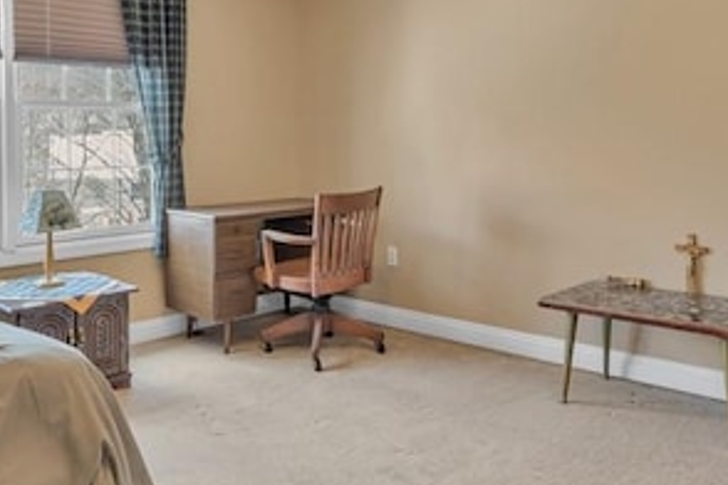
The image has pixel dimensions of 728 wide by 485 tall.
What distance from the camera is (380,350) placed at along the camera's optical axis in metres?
4.13

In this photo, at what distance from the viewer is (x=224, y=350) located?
4.14 meters

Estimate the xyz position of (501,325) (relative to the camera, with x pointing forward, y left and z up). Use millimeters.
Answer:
(4136, -722, -422)

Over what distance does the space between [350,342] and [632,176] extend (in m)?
1.74

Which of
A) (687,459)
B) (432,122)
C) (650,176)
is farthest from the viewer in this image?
(432,122)

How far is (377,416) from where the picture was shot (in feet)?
10.6

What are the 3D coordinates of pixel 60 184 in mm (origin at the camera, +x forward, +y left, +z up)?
(4017, 1633, 320)

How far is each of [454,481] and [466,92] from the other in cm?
220

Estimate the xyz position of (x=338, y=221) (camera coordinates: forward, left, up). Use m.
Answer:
(3.80, 0.13, 0.12)

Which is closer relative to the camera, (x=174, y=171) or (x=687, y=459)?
(x=687, y=459)

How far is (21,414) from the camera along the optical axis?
174 cm

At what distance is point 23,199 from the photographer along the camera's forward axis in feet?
12.5

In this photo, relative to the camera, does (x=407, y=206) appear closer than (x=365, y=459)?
No

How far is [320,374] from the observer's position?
3747 mm

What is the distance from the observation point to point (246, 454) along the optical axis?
113 inches

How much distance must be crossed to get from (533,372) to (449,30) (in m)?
1.86

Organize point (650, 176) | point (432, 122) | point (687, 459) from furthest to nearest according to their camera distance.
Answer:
point (432, 122)
point (650, 176)
point (687, 459)

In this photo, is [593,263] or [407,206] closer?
[593,263]

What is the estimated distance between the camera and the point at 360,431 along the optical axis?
3066mm

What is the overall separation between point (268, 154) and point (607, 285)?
2.34 meters

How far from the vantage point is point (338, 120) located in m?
4.82

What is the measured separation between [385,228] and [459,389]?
4.44 ft

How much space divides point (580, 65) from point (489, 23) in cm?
58
